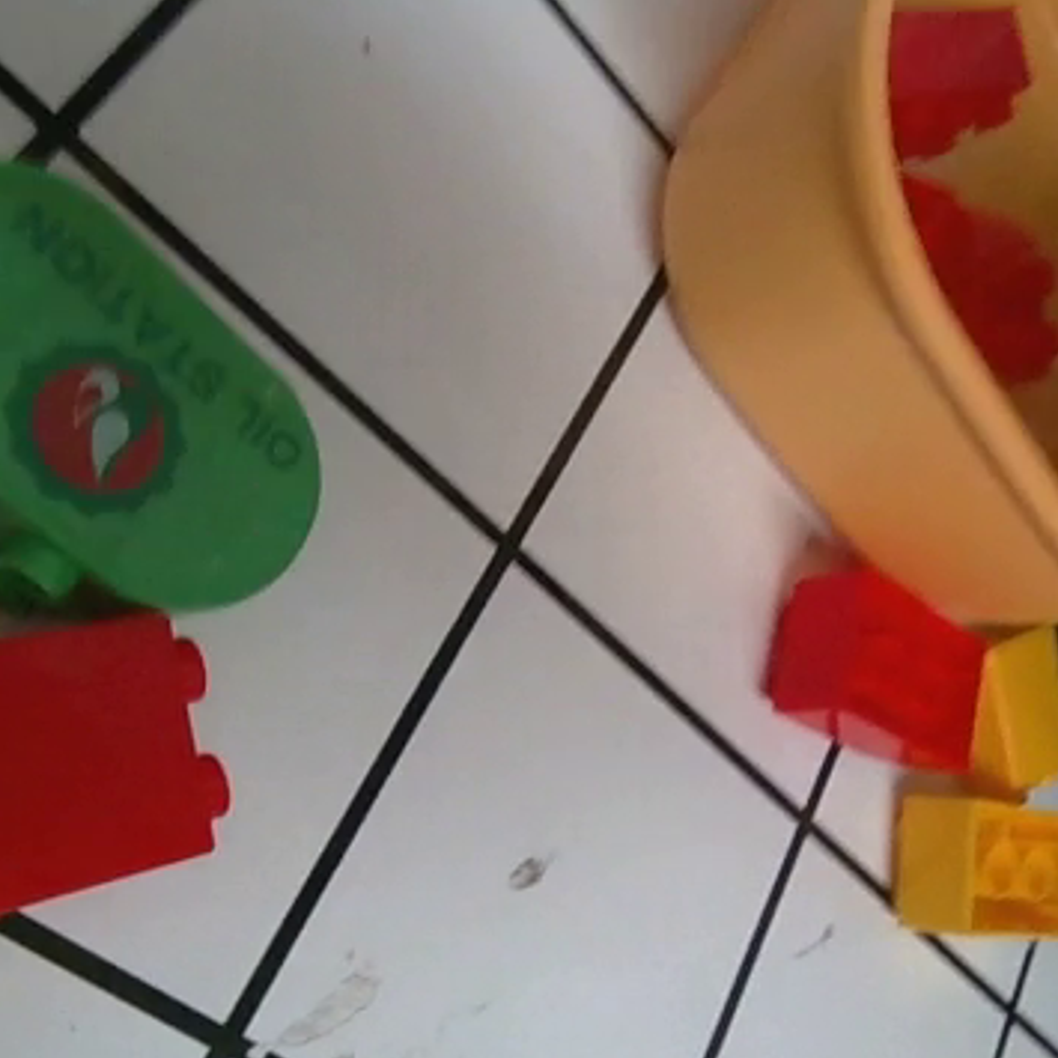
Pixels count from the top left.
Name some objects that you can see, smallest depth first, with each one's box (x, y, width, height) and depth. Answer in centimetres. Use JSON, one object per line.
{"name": "red toy block", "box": [766, 566, 220, 209], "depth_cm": 25.0}
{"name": "red toy block", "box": [888, 9, 143, 152], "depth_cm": 26.3}

